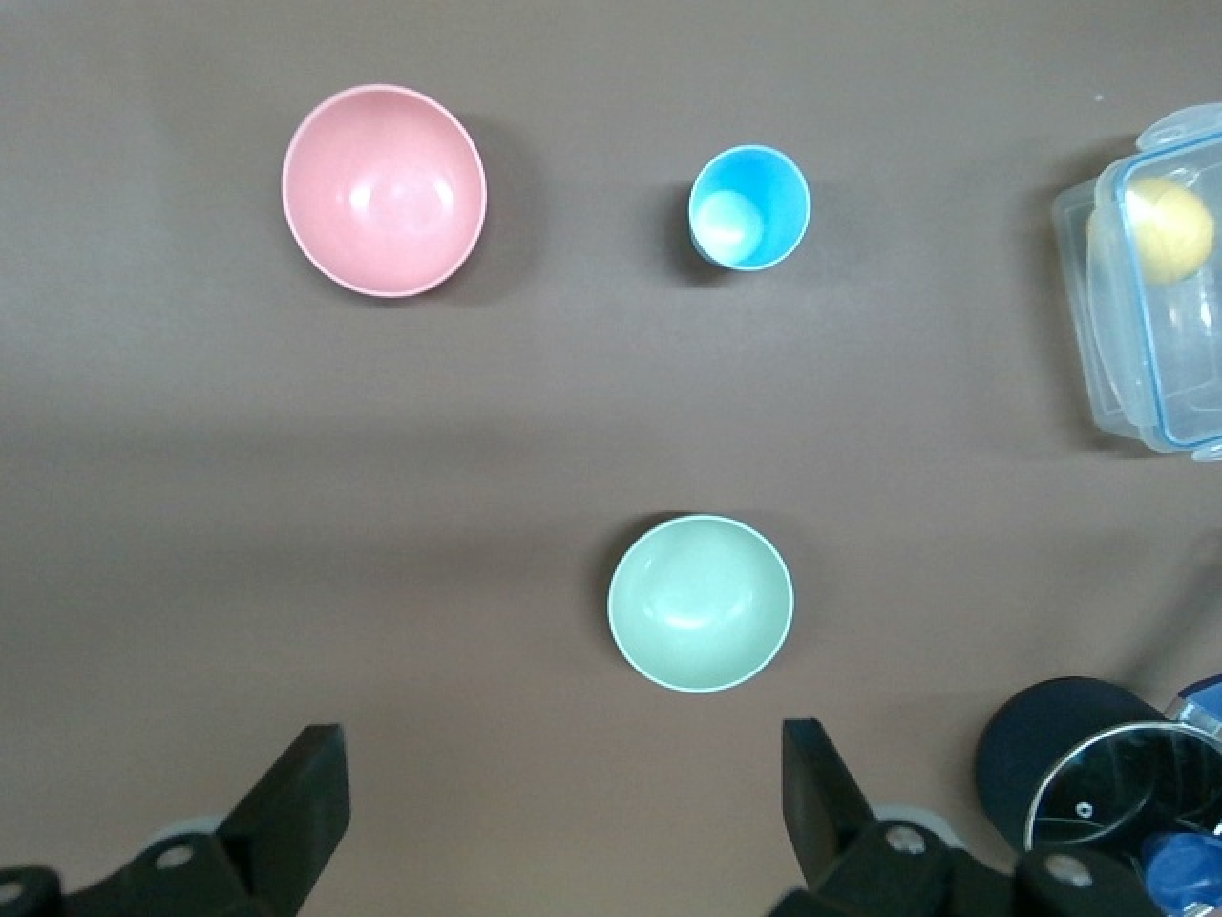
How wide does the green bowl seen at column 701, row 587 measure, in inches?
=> 5.3 inches
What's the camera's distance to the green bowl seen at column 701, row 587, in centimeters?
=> 57.3 centimeters
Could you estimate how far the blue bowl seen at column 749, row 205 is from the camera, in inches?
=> 21.1 inches
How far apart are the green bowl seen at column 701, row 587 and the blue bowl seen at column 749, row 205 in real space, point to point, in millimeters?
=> 287 millimeters
